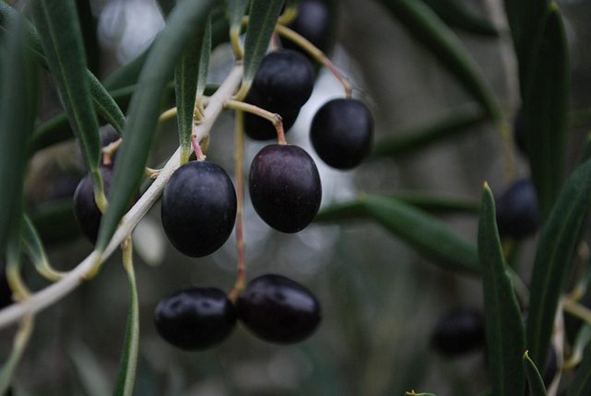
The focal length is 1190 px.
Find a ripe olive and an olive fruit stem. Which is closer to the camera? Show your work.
Ripe olive: at (199, 208), depth ≈ 20.1 cm
Olive fruit stem: at (239, 207), depth ≈ 24.1 cm
Depths: 20.1 < 24.1
Closer: ripe olive
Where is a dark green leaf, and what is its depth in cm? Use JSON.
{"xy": [548, 110], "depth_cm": 27.6}
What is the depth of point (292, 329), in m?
0.25
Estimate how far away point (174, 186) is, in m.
0.20
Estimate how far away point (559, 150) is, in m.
0.28
